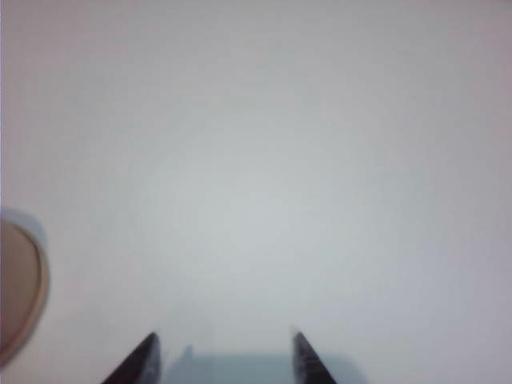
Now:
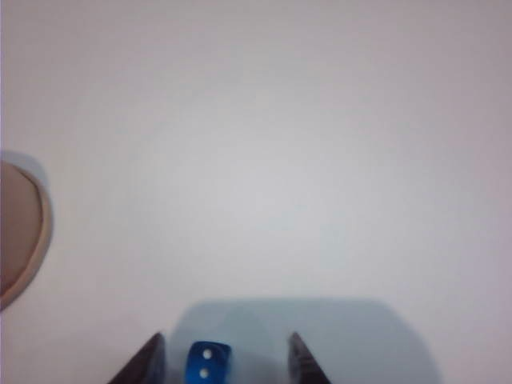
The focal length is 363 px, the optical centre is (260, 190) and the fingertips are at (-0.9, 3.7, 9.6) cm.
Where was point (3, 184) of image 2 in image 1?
[4, 242]
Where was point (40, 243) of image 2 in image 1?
[37, 306]
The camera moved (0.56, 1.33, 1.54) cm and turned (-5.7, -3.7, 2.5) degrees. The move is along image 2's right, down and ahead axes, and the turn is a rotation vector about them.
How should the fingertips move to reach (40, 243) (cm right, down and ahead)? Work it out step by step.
Match in image 1: (37, 306)
Lens distortion: small
Corrected for the turn = (37, 306) rotated by (5.7, 3.7, -2.5) degrees = (78, 272)
Parallax in x = 78 − 40 = 38 px
Pixels from centre = 78 − 260 = -182 px
Depth = (focal length × move right − pixels from centre × move ahead) / parallax = (363 × 0.56 − (-182) × 1.54) / 38 = (203.28 − (-280.28)) / 38 = 483.56 / 38 = 12.7 cm
Right of the camera = (x − centre x) × depth / focal length = (40 − 260) × 12.7 / 363 = -7.7 cm
Down from the camera = (y − centre y) × depth / focal length = (243 − 190) × 12.7 / 363 = 1.9 cm
From the fingertips = (right, down, depth) − fingertips = (-7.7, 1.9, 12.7) − (-0.9, 3.7, 9.6) = (-6.8, -1.8, 3.1) cm
Between the fingers? no
